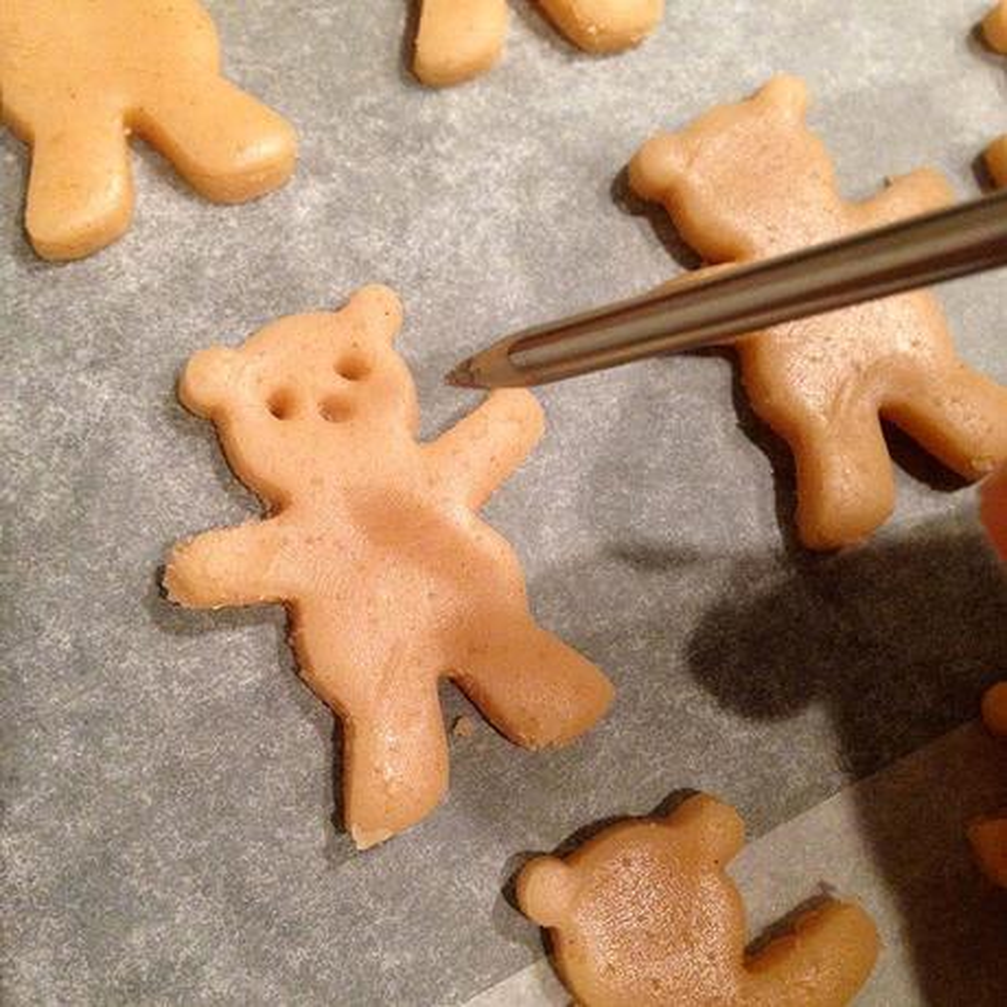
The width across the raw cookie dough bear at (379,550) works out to 54 millimetres.
